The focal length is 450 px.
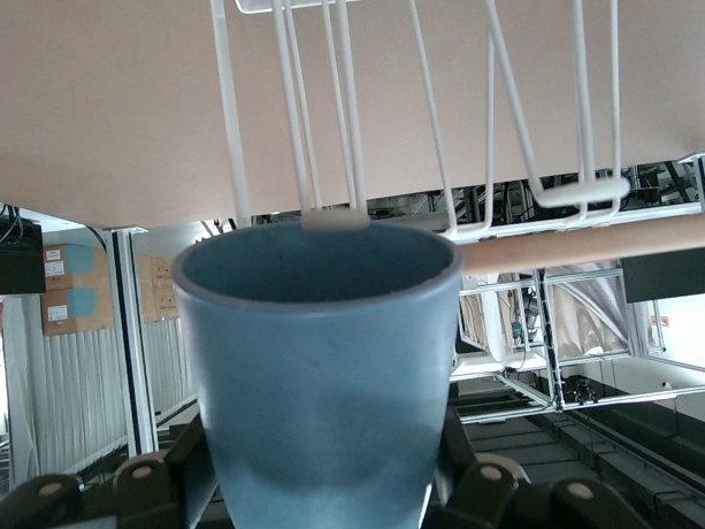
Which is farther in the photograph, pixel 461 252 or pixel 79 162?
pixel 79 162

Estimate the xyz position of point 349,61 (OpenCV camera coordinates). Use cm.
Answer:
(-0.2, -14.8, 32.6)

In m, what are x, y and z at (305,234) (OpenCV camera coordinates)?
(-0.016, -0.010, 0.151)

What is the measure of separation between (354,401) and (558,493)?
0.174ft

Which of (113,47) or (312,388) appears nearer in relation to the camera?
(312,388)

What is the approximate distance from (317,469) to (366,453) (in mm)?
14

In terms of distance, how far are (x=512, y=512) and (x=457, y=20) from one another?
0.31 m

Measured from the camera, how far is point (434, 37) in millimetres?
327

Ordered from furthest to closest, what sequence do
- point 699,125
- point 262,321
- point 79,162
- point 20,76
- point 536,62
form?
point 699,125 → point 79,162 → point 536,62 → point 20,76 → point 262,321

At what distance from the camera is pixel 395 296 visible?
0.10 metres

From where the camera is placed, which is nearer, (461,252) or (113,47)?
(461,252)

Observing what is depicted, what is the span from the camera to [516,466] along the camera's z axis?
112mm

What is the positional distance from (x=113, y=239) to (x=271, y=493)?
86.7 centimetres

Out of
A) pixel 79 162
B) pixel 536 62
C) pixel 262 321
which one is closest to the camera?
pixel 262 321

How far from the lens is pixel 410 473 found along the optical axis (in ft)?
0.43

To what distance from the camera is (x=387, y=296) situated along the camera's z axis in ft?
0.34

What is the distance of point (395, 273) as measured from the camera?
151 millimetres

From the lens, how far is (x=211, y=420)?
0.420ft

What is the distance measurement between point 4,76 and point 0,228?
0.54 metres

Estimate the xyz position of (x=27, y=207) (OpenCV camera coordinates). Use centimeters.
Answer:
(-45.7, -8.0, 62.6)

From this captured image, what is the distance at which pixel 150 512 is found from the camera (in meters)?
0.09

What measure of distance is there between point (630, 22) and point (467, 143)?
25.8 centimetres

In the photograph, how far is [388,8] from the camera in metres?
0.29
